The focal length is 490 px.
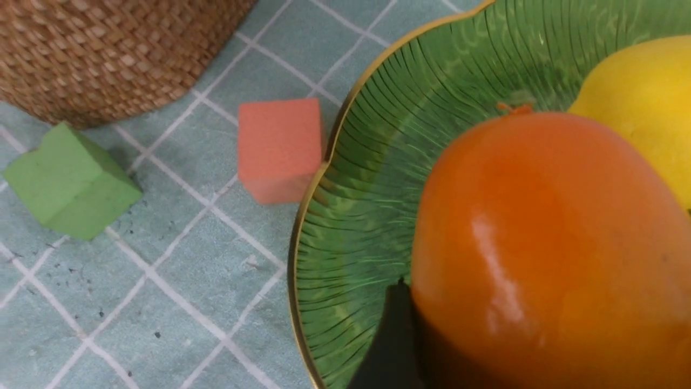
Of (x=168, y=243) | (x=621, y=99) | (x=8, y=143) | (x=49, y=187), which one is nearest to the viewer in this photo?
(x=621, y=99)

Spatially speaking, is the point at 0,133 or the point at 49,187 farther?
the point at 0,133

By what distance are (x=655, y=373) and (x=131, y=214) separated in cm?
23.0

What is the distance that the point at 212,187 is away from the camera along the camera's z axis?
24.3cm

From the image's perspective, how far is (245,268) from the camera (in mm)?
229

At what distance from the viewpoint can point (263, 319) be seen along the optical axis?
22.0cm

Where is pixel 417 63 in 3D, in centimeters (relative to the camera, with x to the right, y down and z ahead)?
(2.7, -6.2, 21.9)

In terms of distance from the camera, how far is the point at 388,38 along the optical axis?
261 mm

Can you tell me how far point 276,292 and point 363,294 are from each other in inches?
1.63

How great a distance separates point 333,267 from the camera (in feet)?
0.676

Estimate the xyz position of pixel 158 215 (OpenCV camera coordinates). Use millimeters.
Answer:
(-97, 6, 241)

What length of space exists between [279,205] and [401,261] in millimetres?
66

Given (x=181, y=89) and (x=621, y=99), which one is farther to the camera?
(x=181, y=89)

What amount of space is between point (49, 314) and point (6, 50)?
118 millimetres

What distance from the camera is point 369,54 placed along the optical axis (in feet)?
0.852

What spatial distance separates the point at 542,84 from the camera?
0.765ft

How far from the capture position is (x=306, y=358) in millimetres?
177

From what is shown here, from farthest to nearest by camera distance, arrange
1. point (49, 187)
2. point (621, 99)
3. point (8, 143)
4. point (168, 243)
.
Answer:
point (8, 143)
point (168, 243)
point (49, 187)
point (621, 99)

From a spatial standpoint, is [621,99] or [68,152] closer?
[621,99]

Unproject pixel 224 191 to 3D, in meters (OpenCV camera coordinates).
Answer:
(-0.065, -0.006, 0.242)

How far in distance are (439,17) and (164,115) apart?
15.5cm

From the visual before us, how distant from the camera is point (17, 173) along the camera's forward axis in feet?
0.705

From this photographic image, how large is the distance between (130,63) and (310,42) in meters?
0.092
